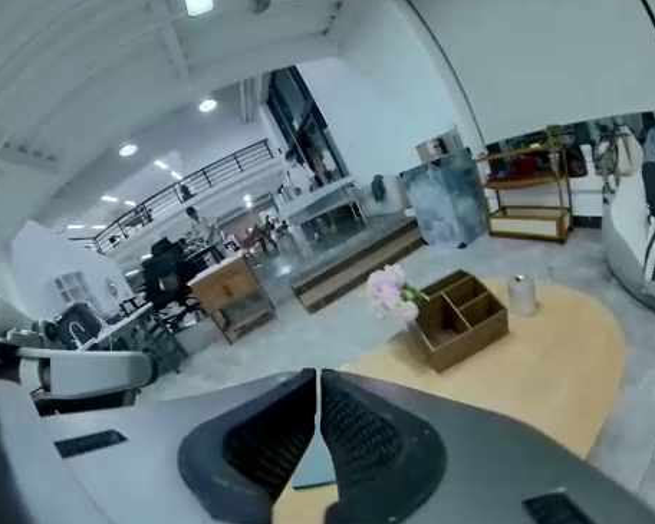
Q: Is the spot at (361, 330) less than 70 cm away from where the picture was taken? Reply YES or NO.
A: NO
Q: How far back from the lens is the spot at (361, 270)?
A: 220 cm
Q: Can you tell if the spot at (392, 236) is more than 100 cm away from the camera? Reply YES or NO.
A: YES
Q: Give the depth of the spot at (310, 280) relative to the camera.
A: 233 cm
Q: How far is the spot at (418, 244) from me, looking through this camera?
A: 231 cm
